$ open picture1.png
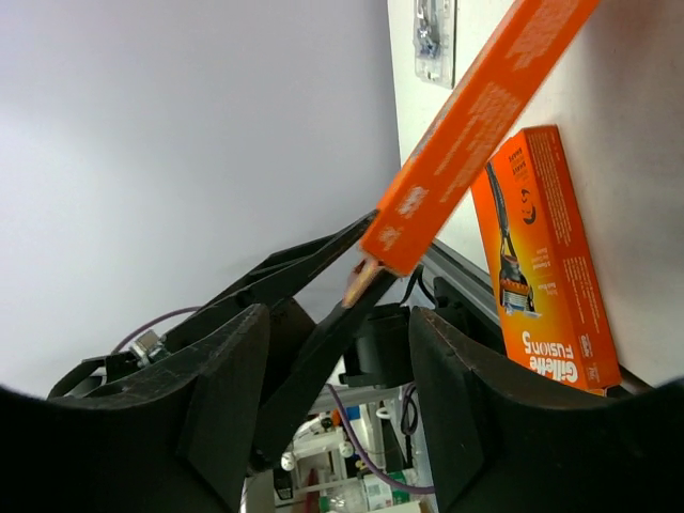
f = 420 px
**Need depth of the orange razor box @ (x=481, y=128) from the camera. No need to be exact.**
Approximately 16 centimetres.

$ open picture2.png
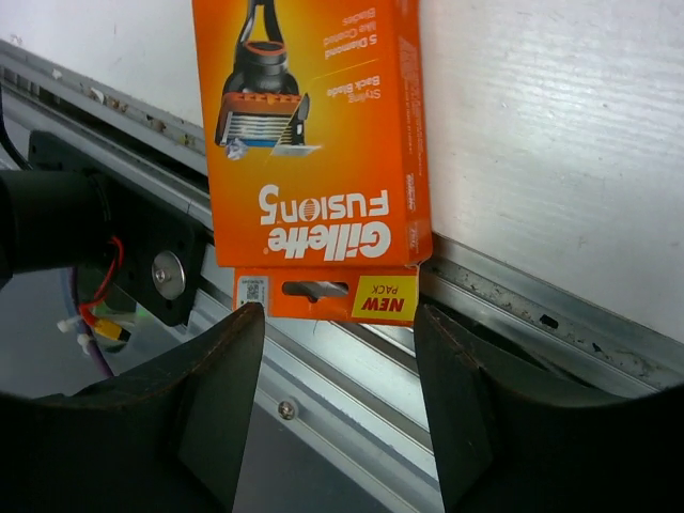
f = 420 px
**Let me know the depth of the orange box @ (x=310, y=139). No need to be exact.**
Approximately 17 centimetres.

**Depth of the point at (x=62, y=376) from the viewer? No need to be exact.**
Approximately 36 centimetres.

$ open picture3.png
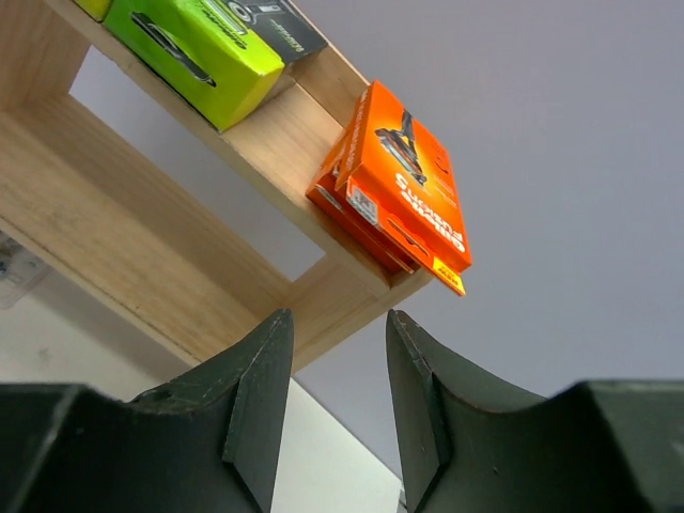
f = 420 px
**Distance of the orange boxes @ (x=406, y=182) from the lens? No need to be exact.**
Approximately 28 centimetres.

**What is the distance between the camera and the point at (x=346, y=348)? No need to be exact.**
Approximately 73 centimetres.

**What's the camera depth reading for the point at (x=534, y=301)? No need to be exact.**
Approximately 59 centimetres.

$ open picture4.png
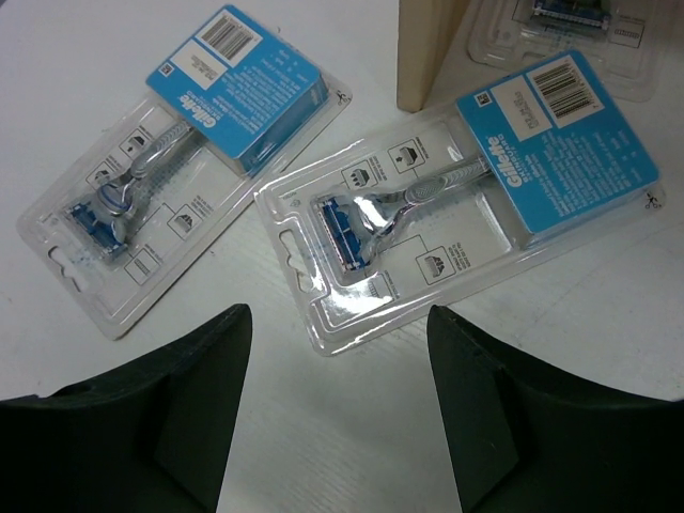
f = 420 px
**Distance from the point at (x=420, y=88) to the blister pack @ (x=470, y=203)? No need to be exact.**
Approximately 7 centimetres.

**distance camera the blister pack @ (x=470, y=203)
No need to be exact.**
Approximately 22 centimetres.

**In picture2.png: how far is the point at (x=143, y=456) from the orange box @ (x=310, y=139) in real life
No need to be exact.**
Approximately 13 centimetres.

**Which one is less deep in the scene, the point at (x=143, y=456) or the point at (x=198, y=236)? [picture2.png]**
The point at (x=143, y=456).

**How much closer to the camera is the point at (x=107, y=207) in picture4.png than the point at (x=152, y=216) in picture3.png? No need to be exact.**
26 centimetres.

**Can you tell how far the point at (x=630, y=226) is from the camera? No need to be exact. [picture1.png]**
Approximately 24 centimetres.

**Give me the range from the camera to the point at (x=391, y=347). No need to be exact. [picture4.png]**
Approximately 21 centimetres.

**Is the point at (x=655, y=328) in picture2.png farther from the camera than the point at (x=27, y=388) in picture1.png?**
No.

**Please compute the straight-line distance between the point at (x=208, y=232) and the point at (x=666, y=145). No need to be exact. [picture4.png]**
Approximately 25 centimetres.

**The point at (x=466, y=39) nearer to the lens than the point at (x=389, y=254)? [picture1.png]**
No.

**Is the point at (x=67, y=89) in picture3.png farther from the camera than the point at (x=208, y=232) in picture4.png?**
Yes.

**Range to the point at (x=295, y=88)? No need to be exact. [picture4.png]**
Approximately 23 centimetres.

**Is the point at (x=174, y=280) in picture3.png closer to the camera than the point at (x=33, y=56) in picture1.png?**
Yes.

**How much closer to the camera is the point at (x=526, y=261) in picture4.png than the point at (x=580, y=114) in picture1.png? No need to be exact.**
4 centimetres.

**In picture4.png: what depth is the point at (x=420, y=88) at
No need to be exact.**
Approximately 22 centimetres.

